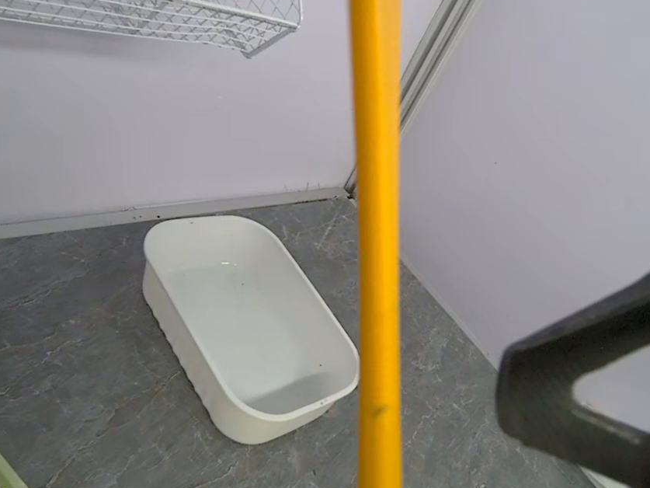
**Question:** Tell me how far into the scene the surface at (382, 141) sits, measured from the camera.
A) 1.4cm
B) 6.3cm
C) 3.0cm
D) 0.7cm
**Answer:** B) 6.3cm

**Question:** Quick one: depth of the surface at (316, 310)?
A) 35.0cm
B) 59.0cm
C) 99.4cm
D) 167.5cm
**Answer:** B) 59.0cm

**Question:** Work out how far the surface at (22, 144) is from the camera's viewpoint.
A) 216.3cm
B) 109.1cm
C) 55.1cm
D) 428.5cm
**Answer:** C) 55.1cm

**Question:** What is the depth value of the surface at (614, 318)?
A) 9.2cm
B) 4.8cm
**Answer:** A) 9.2cm

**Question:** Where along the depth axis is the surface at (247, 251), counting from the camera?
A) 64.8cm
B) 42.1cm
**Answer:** A) 64.8cm

